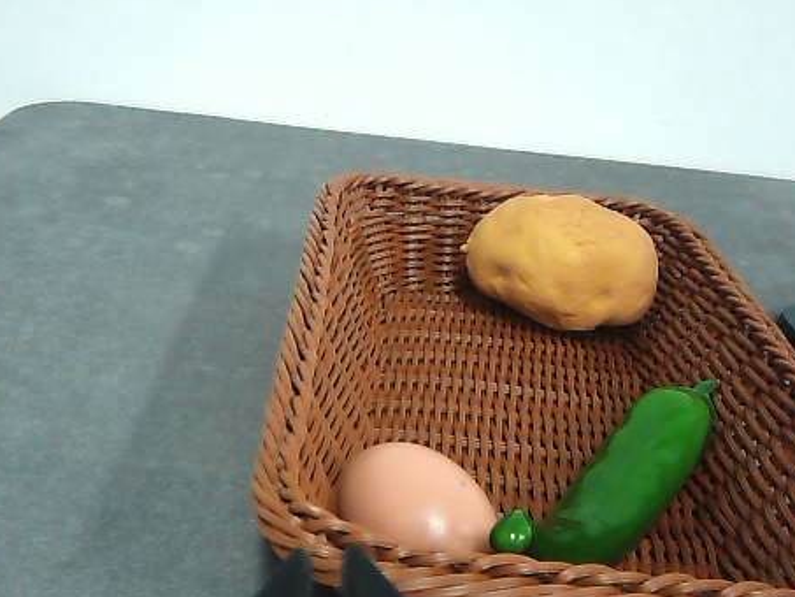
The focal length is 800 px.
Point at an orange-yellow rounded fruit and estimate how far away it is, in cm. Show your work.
Location: (562, 257)
Edge pixels: (483, 219), (649, 303)
Size in the image = √((649 − 483)² + (303 − 219)²) = 186 px
True size ≈ 8.9 cm
Depth = focal length × true size ÷ size in the image = 800 × 8.9 ÷ 186 = 38.3 cm
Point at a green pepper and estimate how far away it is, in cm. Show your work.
Location: (632, 480)
Edge pixels: (596, 455), (653, 521)
Size in the image = √((653 − 596)² + (521 − 455)²) = 87 px
True size ≈ 3.0 cm
Depth = focal length × true size ÷ size in the image = 800 × 3.0 ÷ 87 = 27.6 cm
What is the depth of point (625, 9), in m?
0.641
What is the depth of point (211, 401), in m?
0.349
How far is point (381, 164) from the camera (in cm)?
64.3
